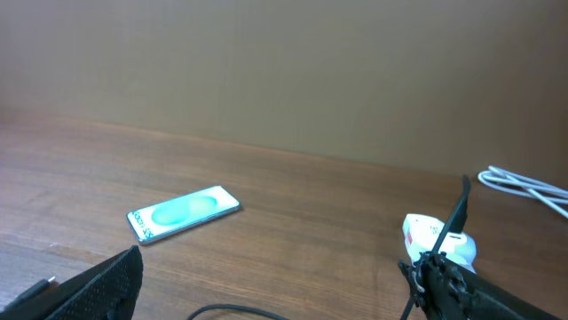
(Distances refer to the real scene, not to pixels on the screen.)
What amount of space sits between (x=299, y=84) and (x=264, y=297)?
424mm

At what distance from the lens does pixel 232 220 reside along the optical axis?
1.330 feet

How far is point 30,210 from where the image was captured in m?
0.384

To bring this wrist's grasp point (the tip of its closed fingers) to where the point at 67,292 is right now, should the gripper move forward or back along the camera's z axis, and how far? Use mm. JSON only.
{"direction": "back", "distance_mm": 31}

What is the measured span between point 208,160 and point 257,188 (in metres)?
0.137

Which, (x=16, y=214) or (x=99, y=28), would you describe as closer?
(x=16, y=214)

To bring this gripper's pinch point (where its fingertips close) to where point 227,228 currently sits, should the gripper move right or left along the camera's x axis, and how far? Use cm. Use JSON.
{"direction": "left", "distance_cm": 7.2}

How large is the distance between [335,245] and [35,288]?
327 mm

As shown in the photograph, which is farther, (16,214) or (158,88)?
(158,88)

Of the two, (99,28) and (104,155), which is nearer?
(104,155)

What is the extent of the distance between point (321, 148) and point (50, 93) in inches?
26.64

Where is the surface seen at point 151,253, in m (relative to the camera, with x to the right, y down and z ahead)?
(-0.152, 0.111, 0.335)

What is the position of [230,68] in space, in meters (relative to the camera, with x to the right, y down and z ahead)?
(-0.107, -0.189, 0.604)

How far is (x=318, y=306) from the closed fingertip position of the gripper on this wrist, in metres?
0.232

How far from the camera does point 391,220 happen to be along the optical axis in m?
0.440

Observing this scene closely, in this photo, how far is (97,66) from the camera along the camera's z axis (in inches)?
25.65

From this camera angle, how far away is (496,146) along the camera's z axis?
0.581 meters

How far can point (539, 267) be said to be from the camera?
0.377 m

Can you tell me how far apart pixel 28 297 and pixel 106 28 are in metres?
0.550

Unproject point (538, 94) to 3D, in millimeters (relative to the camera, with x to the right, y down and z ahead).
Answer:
(477, -119, 530)

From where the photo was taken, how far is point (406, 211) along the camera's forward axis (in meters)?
0.471

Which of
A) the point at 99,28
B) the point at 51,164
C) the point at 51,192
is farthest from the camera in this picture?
the point at 99,28

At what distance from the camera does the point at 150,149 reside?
59.2cm

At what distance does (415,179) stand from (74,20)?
2.608 feet

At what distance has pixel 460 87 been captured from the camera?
1.794 feet

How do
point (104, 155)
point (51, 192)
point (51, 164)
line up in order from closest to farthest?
point (51, 192)
point (51, 164)
point (104, 155)

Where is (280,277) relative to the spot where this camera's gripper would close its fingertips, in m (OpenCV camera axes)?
(0.000, 0.098, 0.226)
